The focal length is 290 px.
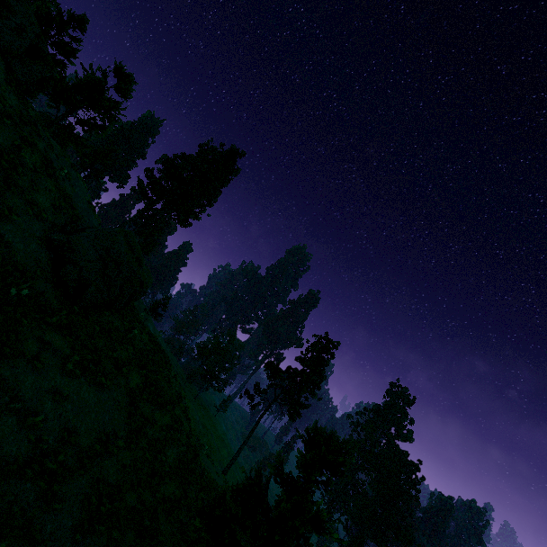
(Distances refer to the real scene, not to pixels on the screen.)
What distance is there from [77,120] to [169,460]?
27.4 meters

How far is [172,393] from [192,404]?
34.1 meters

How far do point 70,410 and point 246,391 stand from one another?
114ft

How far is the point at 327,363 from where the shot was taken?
44.9 m

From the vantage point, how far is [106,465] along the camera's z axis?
33.8ft

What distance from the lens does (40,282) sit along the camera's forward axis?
427 inches

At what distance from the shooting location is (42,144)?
45.3 feet

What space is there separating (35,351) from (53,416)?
2.11 metres

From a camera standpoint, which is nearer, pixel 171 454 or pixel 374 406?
pixel 171 454

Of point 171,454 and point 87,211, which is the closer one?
point 171,454

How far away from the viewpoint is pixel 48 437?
331 inches

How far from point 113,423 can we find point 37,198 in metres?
9.70

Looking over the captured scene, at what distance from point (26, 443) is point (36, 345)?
2856 mm

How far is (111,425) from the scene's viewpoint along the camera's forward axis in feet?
36.6

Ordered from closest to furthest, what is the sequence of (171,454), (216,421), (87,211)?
(171,454)
(87,211)
(216,421)

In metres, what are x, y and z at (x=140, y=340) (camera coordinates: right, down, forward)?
(-7.23, 3.66, 15.46)

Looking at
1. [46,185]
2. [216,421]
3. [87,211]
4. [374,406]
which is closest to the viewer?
[46,185]

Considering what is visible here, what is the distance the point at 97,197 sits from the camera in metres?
71.0

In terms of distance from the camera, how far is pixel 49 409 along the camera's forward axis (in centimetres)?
876

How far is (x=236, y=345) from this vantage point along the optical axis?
77.6 metres

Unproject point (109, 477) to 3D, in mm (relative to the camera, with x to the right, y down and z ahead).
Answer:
(-5971, 7411, 10236)

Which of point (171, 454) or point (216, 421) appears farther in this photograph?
point (216, 421)

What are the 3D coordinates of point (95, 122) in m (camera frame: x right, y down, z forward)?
(-15.44, -13.04, 24.85)
